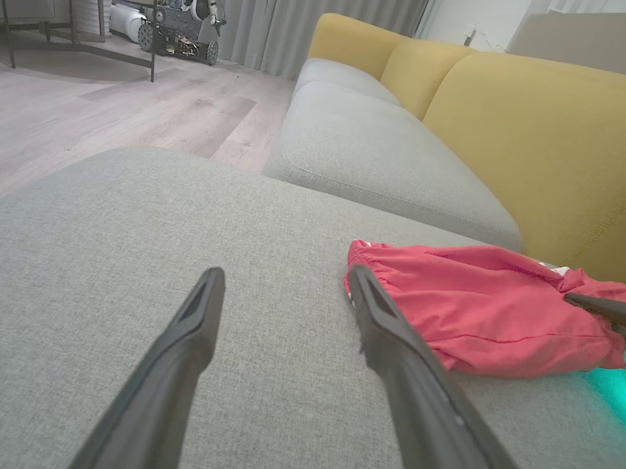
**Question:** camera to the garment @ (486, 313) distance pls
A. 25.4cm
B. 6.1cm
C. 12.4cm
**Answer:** A

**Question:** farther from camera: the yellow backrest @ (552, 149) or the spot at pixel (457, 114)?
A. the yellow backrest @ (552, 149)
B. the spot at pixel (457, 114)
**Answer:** B

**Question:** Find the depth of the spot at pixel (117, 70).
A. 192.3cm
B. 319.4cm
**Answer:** A

